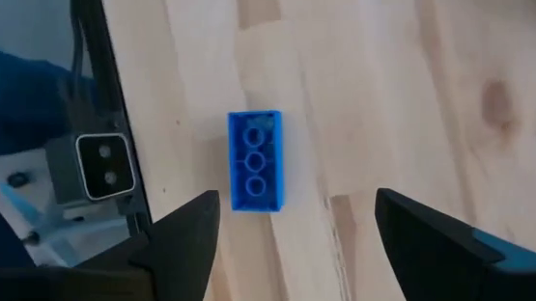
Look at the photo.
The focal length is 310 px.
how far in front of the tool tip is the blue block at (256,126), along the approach The blue block at (256,126): 9.8 centimeters.
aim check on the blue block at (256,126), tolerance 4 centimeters Yes.
